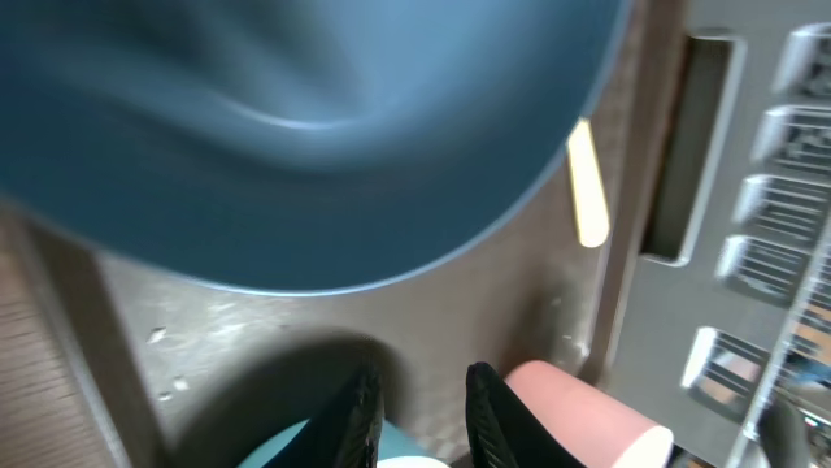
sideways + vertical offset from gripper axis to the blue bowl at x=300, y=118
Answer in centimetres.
left 4.1 and up 4.4
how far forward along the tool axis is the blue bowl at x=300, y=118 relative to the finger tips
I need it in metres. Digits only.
0.080
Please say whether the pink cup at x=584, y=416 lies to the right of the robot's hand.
Yep.
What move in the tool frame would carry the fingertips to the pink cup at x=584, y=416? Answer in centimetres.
right 9.2, down 11.8 and forward 9.2
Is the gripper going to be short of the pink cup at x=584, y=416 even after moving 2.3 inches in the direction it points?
Yep.
